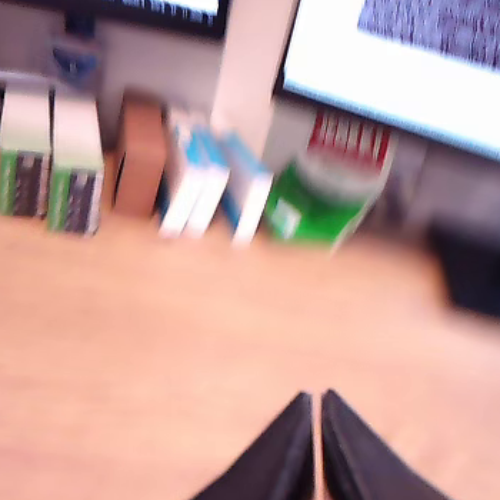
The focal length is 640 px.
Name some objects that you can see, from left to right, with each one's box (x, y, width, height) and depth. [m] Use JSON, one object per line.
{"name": "green and white box", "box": [47, 91, 57, 143], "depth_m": 0.420}
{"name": "brown box", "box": [113, 91, 54, 128], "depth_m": 0.473}
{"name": "green container", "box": [266, 153, 123, 93], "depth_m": 0.585}

